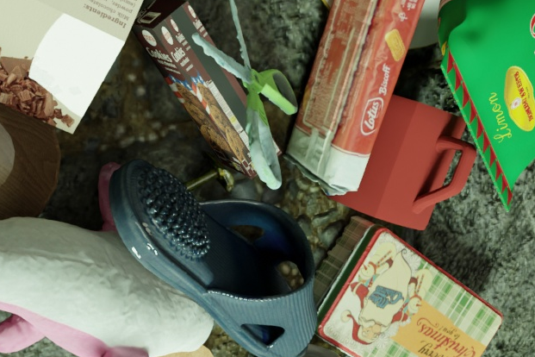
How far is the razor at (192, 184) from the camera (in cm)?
62.0
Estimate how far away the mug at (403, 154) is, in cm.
64.8
